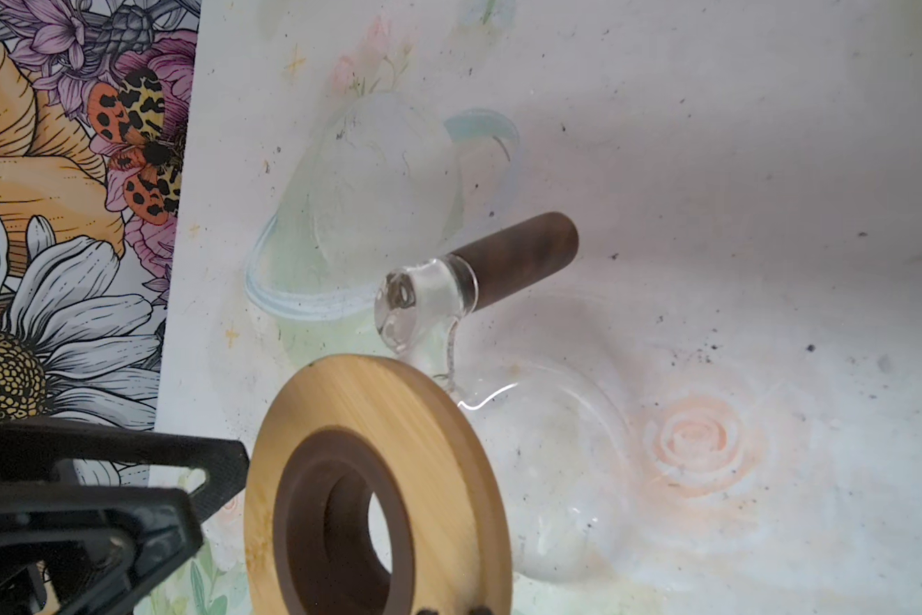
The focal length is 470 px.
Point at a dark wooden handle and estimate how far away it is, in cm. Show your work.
Position in the image: (516, 256)
Opposite edges: (507, 228), (532, 284)
Size in pixels = √((532 − 507)² + (284 − 228)²) = 61 px
Real size ≈ 2.1 cm
Distance from the camera = focal length × real size / size in pixels = 470 × 2.1 / 61 = 16.2 cm
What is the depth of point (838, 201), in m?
0.16
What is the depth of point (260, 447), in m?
0.15
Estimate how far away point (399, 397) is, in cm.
11.6
